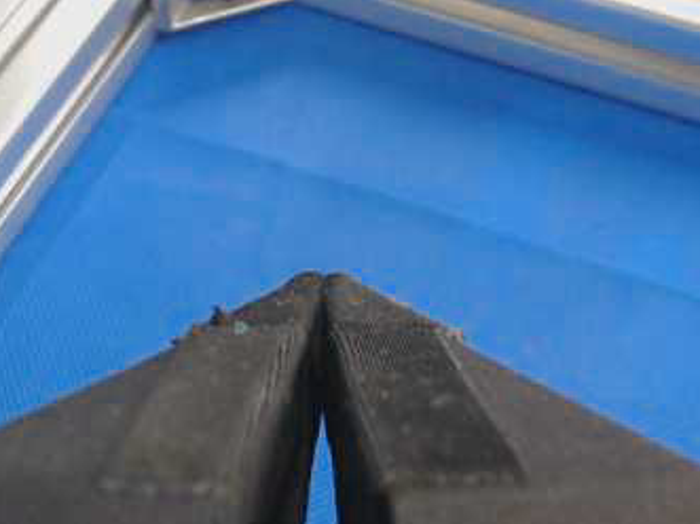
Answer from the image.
The distance between the lens and point x=633, y=72 is 315 millimetres.
Looking through the camera, point x=603, y=129 is about 319 millimetres away.
Measured point to point, point x=633, y=72 and point x=140, y=214 are 119 millimetres apart.
A straight line from point x=648, y=347 to point x=292, y=100 would be 100 millimetres long.
Seen from the camera, point x=292, y=100 lies at a depth of 317 millimetres.
